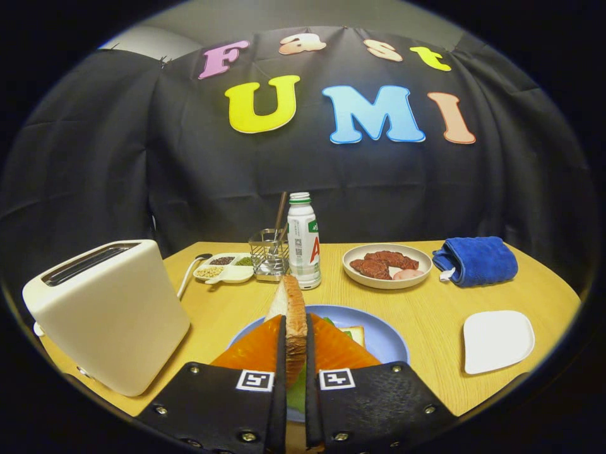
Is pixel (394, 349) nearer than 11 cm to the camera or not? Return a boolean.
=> False
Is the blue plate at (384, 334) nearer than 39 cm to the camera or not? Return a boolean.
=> True
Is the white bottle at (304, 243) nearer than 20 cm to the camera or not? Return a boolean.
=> False
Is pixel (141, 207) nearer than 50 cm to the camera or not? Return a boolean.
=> False
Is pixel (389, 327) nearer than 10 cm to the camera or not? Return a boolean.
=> False
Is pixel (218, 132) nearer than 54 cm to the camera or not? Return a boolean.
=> False
